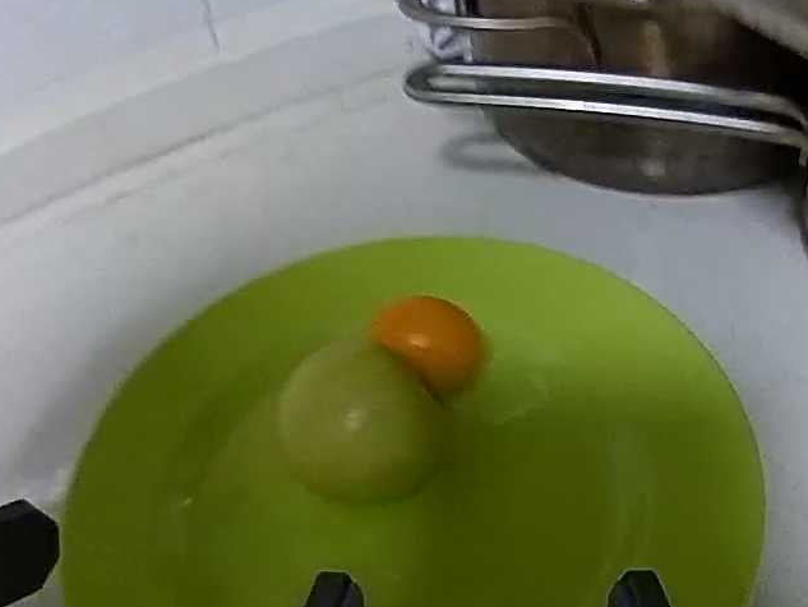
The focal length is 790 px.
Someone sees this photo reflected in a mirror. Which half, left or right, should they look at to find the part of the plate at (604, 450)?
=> left
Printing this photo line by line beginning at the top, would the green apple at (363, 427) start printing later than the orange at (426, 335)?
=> yes
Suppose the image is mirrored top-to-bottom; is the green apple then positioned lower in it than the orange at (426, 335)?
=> no
